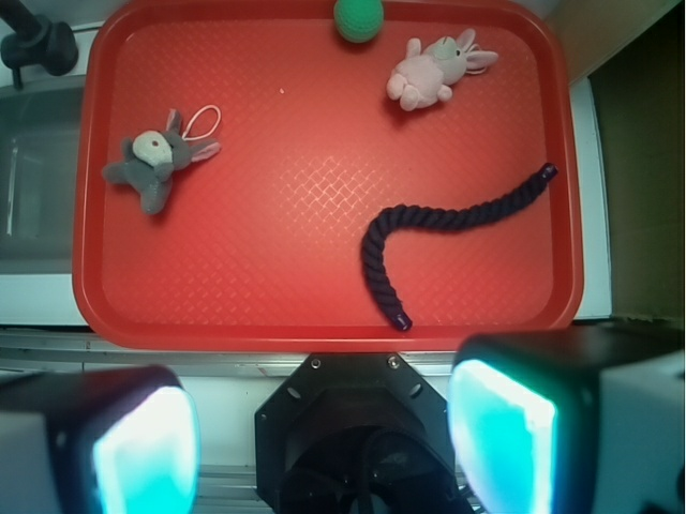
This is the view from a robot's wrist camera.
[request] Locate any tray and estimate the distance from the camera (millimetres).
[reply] (269,290), 286 mm
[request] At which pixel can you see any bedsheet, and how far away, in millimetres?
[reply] No bedsheet in view, so I can't say.
